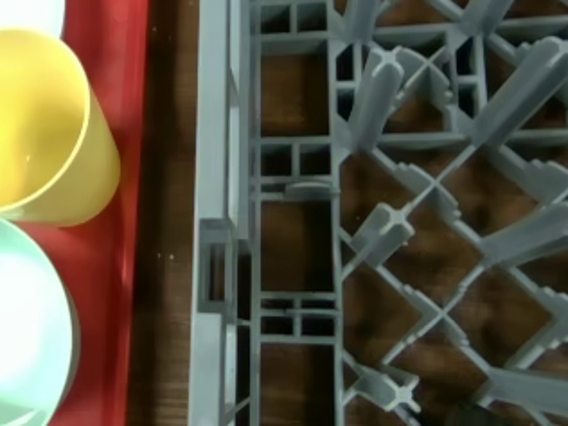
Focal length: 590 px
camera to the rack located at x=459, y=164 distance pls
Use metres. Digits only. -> 0.273
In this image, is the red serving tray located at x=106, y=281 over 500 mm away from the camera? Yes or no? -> No.
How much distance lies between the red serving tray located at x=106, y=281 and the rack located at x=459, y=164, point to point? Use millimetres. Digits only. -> 170
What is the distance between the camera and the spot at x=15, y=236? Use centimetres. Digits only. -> 24.7
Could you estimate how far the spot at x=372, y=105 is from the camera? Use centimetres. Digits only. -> 22.5
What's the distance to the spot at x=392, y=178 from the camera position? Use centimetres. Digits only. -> 28.8
